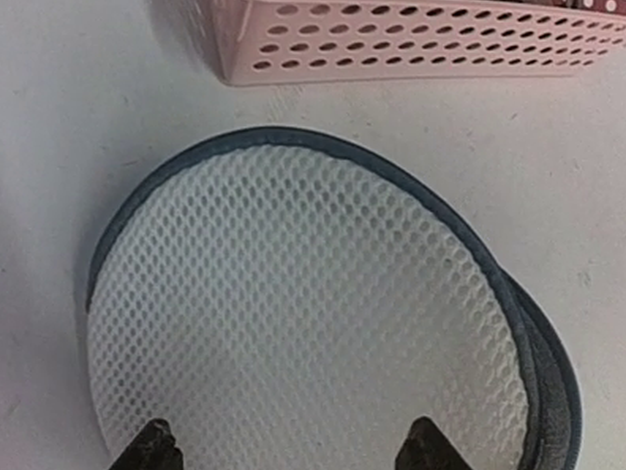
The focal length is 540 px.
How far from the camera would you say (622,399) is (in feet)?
0.952

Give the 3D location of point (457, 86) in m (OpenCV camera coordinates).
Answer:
(0.090, -0.090, 0.317)

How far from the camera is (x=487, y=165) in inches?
12.04

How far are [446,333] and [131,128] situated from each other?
7.17 inches

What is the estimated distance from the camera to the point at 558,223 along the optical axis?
0.311 meters

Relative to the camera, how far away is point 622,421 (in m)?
0.286

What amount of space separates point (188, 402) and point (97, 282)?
0.179 feet

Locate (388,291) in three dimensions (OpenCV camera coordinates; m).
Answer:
(0.020, 0.015, 0.144)

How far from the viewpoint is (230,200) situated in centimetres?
16.0

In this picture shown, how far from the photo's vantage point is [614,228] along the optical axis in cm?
32.5

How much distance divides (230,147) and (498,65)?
0.218 m

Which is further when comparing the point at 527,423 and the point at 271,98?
the point at 271,98

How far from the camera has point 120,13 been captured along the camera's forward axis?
10.34 inches

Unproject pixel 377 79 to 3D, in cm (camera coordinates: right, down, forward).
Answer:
(3.7, -8.7, 29.6)

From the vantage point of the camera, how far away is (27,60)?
0.786ft

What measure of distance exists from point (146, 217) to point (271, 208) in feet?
0.146

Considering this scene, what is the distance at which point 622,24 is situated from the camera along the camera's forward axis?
0.906 feet

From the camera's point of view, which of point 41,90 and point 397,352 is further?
point 41,90

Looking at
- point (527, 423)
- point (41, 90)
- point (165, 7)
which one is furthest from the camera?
point (165, 7)

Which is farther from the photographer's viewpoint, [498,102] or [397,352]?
[498,102]

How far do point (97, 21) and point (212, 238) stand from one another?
171 millimetres

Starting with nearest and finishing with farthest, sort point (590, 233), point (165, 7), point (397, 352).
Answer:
1. point (397, 352)
2. point (165, 7)
3. point (590, 233)

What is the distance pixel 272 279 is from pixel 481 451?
0.250 ft
